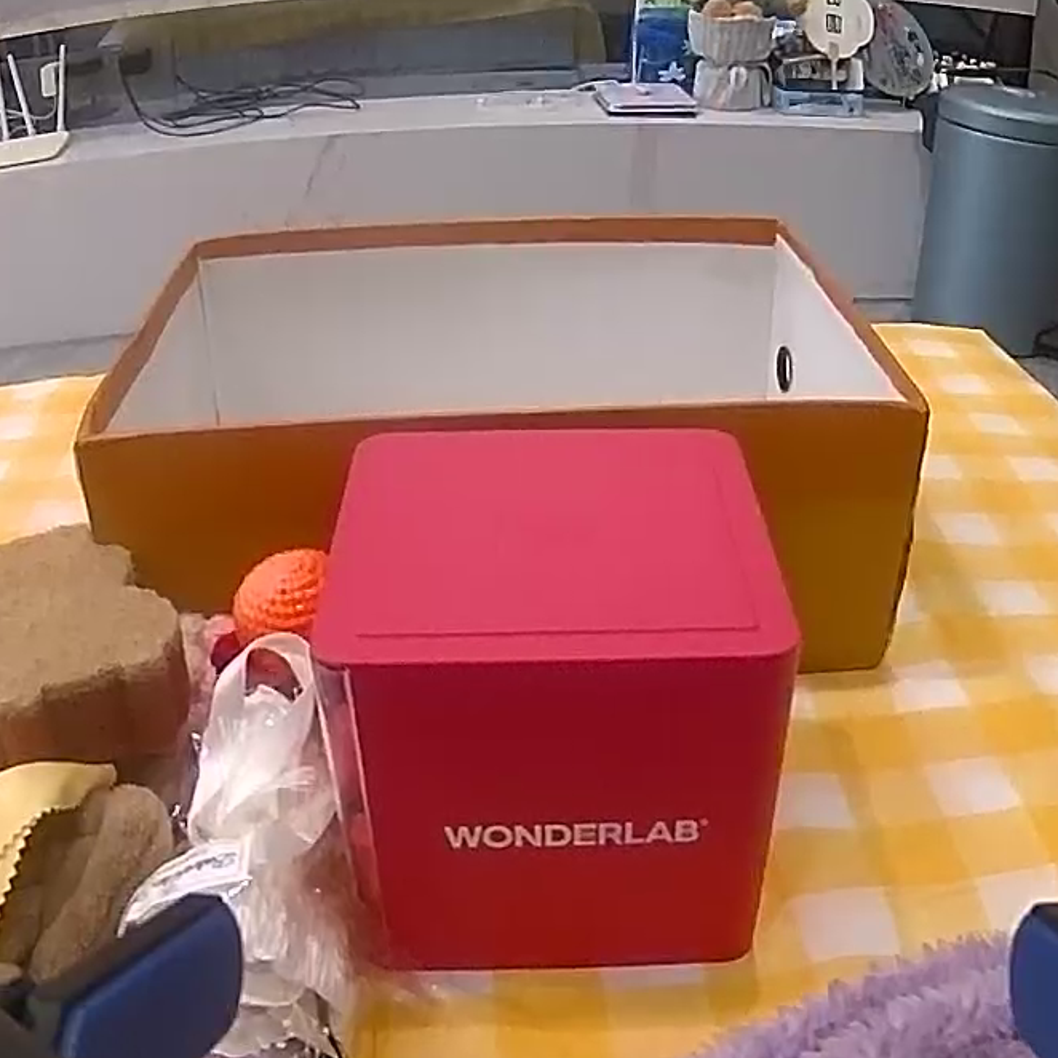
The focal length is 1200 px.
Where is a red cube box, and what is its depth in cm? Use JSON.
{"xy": [555, 640], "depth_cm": 28.9}
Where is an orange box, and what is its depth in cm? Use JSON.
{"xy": [280, 352], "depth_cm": 57.3}
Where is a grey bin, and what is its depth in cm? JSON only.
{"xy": [1009, 149], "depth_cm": 164.0}
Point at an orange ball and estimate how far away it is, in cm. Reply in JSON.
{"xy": [280, 596], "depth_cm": 36.4}
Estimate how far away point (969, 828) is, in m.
0.403
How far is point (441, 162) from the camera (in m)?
1.755
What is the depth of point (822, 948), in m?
0.361
